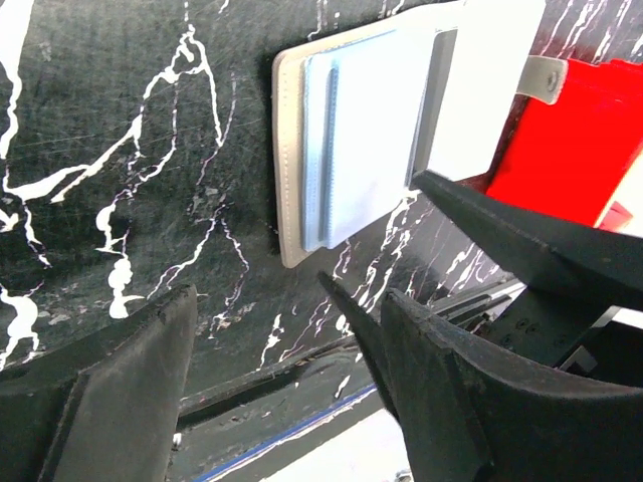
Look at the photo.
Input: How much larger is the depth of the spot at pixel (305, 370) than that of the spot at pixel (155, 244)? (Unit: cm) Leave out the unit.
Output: 15
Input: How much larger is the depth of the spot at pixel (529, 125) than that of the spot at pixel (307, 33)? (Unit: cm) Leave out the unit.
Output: 16
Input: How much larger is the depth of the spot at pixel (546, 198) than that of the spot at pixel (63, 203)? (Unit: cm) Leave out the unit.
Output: 20
